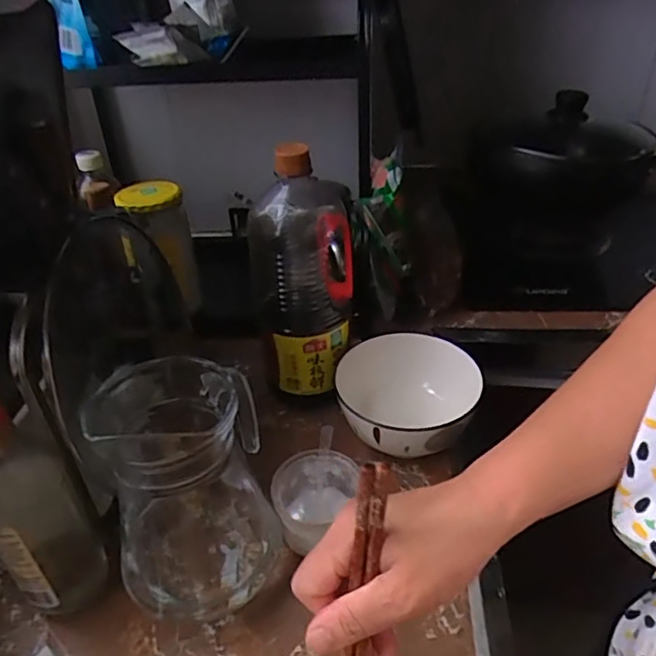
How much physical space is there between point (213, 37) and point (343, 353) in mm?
389

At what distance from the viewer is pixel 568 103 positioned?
0.836 m

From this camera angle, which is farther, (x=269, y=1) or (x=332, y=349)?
(x=269, y=1)

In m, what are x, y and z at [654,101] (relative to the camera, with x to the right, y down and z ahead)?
(0.623, -0.432, 1.064)

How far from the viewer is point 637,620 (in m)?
0.339

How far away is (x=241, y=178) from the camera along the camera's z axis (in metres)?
0.895

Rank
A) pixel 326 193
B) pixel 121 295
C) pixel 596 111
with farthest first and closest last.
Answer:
pixel 596 111 → pixel 326 193 → pixel 121 295

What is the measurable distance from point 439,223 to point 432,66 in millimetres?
374

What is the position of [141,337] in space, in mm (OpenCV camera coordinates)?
(-224, 12, 667)

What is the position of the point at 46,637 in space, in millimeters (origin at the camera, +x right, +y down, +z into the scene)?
(-232, 254, 458)

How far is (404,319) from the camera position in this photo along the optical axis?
0.784 meters

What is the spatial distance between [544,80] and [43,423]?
1.020 metres

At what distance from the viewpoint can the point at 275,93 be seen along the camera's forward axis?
70.0cm

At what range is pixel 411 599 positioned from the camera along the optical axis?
0.893 ft

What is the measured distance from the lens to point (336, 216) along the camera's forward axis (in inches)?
22.68

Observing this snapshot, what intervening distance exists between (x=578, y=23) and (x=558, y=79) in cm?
9.4

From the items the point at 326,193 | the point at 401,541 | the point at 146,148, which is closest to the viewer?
the point at 401,541

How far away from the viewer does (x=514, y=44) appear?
3.260 feet

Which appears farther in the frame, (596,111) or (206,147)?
(596,111)

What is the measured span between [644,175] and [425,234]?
384 mm

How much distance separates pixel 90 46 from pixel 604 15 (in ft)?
2.921

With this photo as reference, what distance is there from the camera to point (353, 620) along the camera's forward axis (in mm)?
281

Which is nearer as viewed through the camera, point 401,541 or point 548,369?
point 401,541
